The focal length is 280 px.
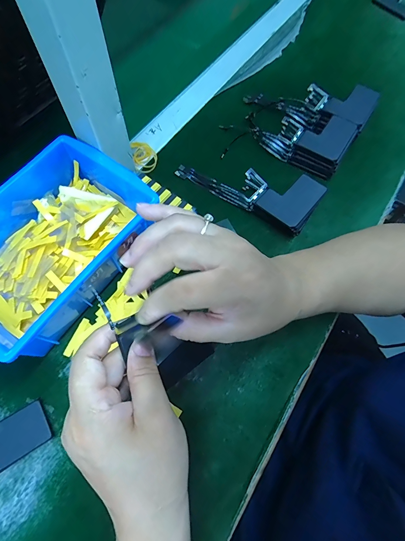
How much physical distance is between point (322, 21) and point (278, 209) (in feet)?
1.445

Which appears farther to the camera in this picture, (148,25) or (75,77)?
(148,25)

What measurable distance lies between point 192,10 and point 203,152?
1544 mm

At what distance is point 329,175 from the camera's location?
37.4 cm

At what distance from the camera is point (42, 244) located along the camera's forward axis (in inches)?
11.48

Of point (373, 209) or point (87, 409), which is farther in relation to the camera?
point (373, 209)

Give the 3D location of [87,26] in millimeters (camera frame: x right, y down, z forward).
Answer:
(-87, -183, 213)

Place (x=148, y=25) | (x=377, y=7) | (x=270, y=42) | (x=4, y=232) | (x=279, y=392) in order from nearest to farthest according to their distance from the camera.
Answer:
1. (x=279, y=392)
2. (x=4, y=232)
3. (x=270, y=42)
4. (x=377, y=7)
5. (x=148, y=25)

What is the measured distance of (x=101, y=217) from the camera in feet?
1.015

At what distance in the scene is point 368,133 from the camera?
416mm

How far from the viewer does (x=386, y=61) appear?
50.8 centimetres

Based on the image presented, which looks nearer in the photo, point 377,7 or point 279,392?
point 279,392

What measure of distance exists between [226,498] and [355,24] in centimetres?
74.5

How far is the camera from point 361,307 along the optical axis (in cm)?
26.3

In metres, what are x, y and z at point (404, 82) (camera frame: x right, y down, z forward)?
(0.369, -0.342, 0.516)

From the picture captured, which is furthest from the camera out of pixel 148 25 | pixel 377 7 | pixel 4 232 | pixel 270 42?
pixel 148 25

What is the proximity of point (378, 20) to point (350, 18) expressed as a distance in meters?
0.065

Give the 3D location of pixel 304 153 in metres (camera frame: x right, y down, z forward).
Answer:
(0.133, -0.152, 0.369)

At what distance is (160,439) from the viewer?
158 mm

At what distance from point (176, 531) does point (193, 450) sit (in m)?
0.101

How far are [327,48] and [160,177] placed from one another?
1.375 ft

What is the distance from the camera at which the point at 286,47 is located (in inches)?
19.21

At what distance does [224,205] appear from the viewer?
359 millimetres
